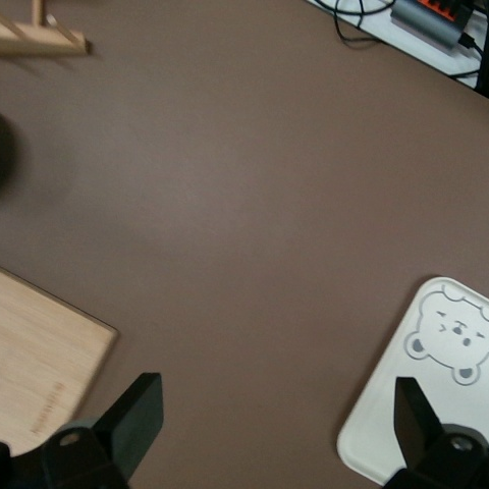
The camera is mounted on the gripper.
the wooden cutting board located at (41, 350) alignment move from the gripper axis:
Left 31.1 cm; down 9.0 cm
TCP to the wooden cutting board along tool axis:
30.7 cm
